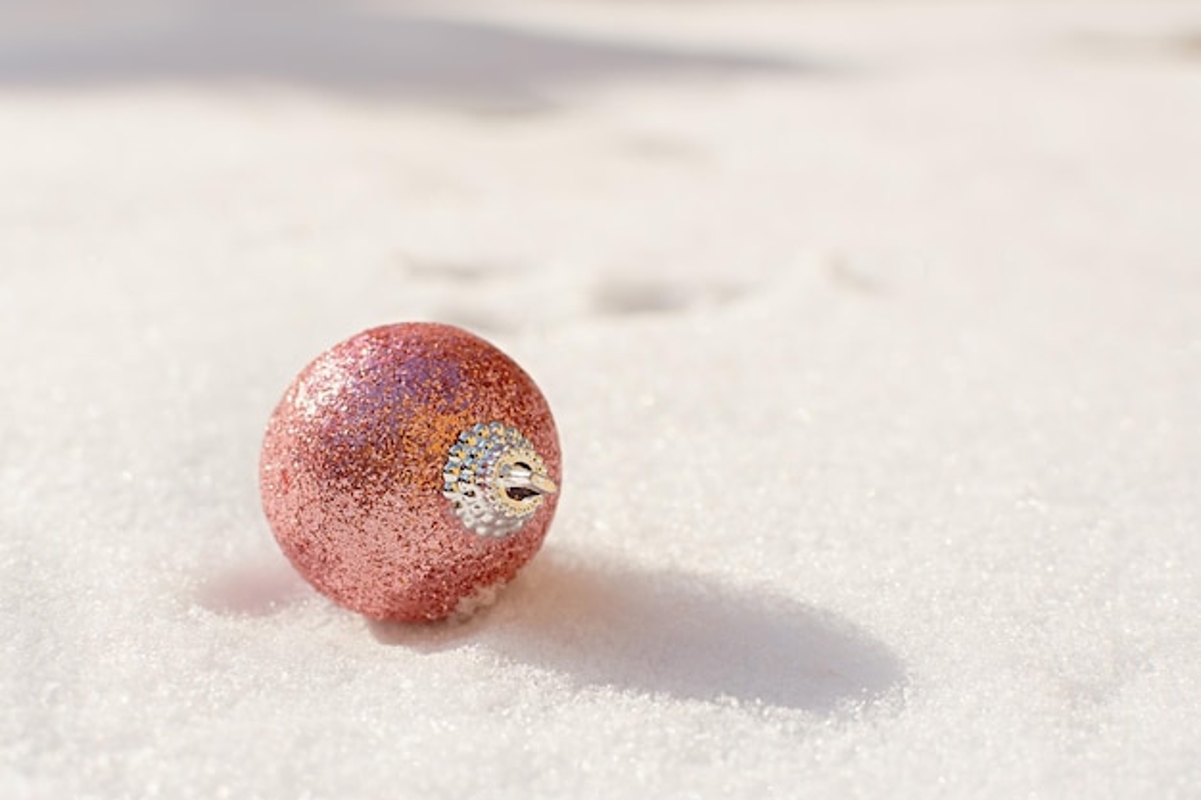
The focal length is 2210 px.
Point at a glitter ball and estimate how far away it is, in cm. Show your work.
Pixel: (409, 472)
Opposite edges: (290, 557), (532, 384)
Size in the image = √((532 − 290)² + (557 − 384)²) = 297 px
True size ≈ 5.9 cm
Depth = focal length × true size ÷ size in the image = 2210 × 5.9 ÷ 297 = 43.9 cm
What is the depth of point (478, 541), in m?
0.440
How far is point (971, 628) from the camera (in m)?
0.455
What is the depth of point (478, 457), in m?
0.434
